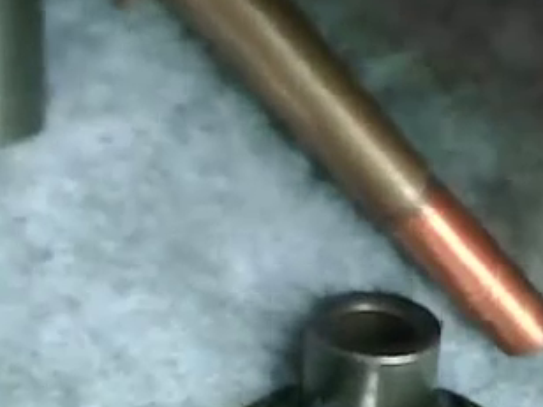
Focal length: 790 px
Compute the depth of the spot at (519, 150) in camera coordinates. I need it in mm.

93 mm

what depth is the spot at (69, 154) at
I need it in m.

0.10 m

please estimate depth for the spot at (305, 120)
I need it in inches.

4 in

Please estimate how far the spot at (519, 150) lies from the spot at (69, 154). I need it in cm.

5 cm

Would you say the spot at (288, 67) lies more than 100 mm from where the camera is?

No

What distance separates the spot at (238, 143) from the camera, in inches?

4 in

